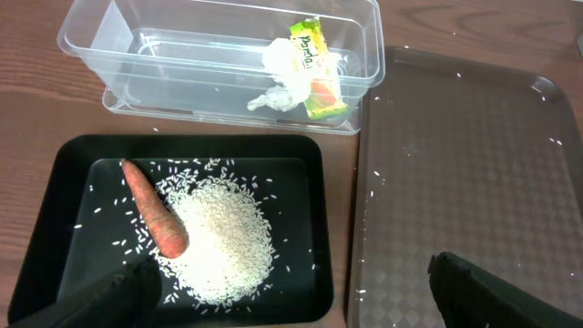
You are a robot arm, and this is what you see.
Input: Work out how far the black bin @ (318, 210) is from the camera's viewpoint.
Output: ~32.7 centimeters
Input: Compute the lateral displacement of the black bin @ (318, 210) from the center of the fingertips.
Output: Right by 2.8 centimeters
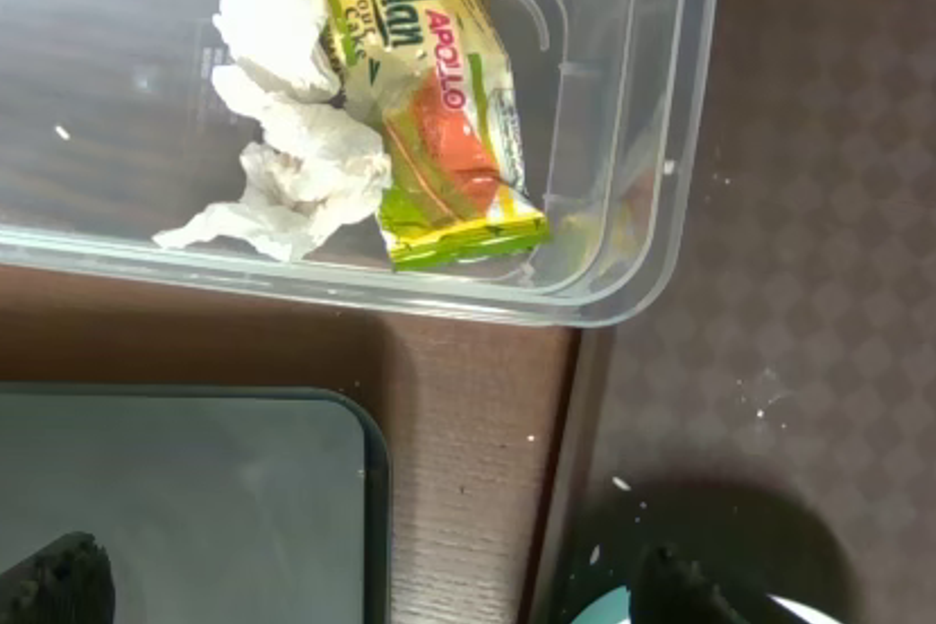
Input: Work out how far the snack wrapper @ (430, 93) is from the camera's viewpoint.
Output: ~24.6 centimeters
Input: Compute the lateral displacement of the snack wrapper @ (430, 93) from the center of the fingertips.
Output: Right by 2.1 centimeters
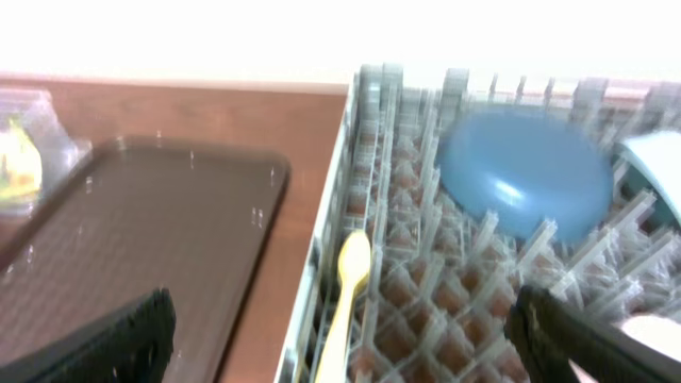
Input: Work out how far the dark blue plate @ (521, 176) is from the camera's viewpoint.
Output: ~34.9 centimeters
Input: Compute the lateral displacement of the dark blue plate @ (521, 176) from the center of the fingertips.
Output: Right by 18.6 centimeters
